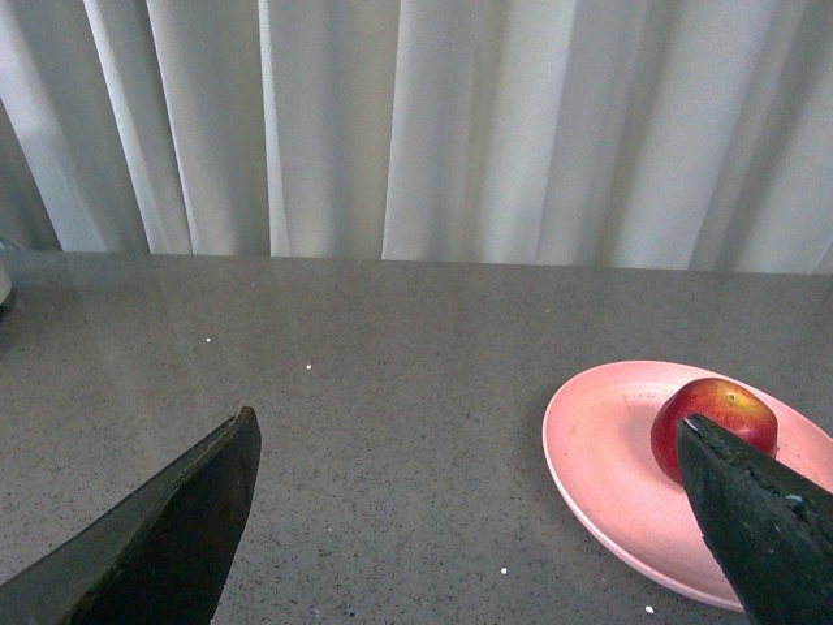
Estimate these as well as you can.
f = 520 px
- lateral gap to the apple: Right: 0.204 metres
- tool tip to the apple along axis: 0.205 metres
